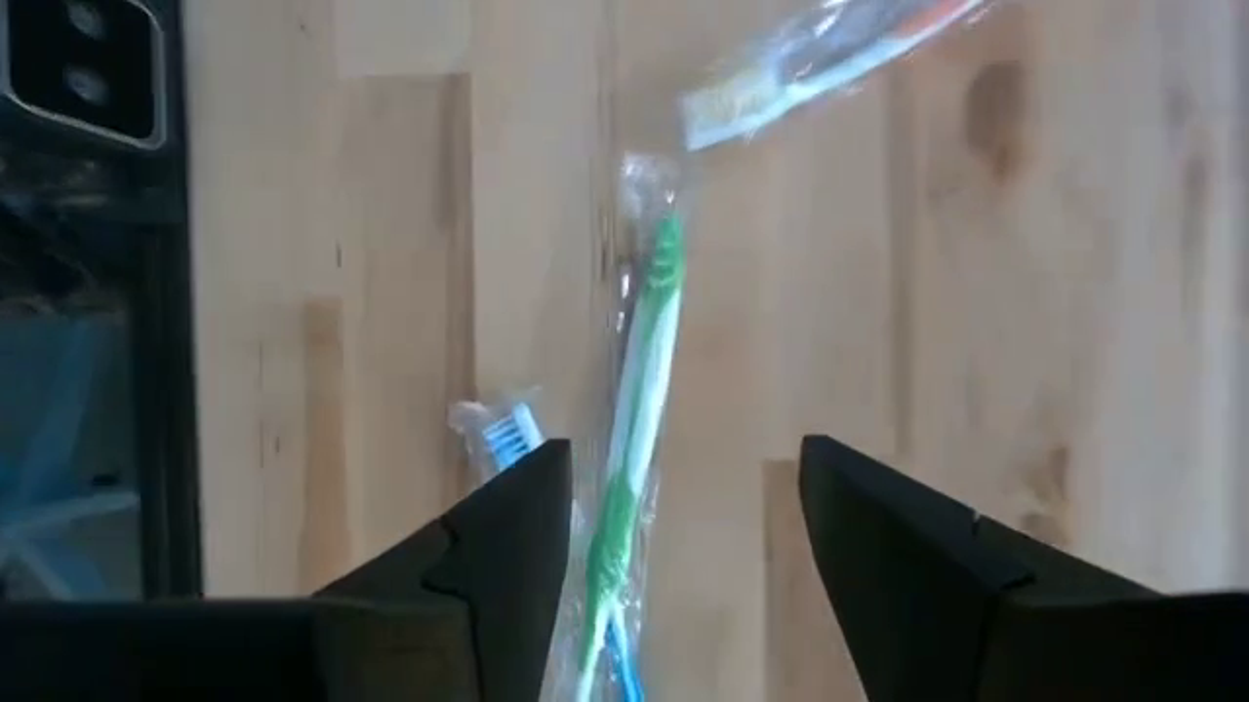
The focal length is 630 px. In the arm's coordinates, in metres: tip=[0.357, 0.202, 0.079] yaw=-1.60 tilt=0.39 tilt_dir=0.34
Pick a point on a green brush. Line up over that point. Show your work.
Green brush: at (641, 422)
Going straight down, the gripper lands at: (712, 412)
Offset right in the image ≈ -0.021 m
Offset up in the image ≈ -0.003 m
Image right, in the arm's axes = (cos(yaw), sin(yaw)) = (cos(-1.60), sin(-1.60)) = (-0.029, -1.000)
Image up, in the arm's axes = (-sin(yaw), cos(yaw)) = (1.000, -0.029)
Move = offset right × image right + offset up × image up = -0.021 × (-0.029, -1.000) + (-0.003) × (1.000, -0.029) = (-0.002, 0.021) m
Target = tip + move = (0.357, 0.202) + (-0.002, 0.021) = (0.355, 0.223) m
Distance to move = √((-0.002)² + 0.021²) = 0.021 m
Already lined up (within 0.02 m)? 0.021 ≥ 0.02, so no
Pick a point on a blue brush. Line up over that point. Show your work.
Blue brush: at (504, 424)
Going straight down, the gripper lands at: (712, 412)
Offset right in the image ≈ -0.063 m
Offset up in the image ≈ -0.004 m
Image right, in the arm's axes = (cos(yaw), sin(yaw)) = (cos(-1.60), sin(-1.60)) = (-0.029, -1.000)
Image up, in the arm's axes = (-sin(yaw), cos(yaw)) = (1.000, -0.029)
Move = offset right × image right + offset up × image up = -0.063 × (-0.029, -1.000) + (-0.004) × (1.000, -0.029) = (-0.002, 0.063) m
Target = tip + move = (0.357, 0.202) + (-0.002, 0.063) = (0.355, 0.265) m
Distance to move = √((-0.002)² + 0.063²) = 0.063 m
Already lined up (within 0.02 m)? 0.063 ≥ 0.02, so no
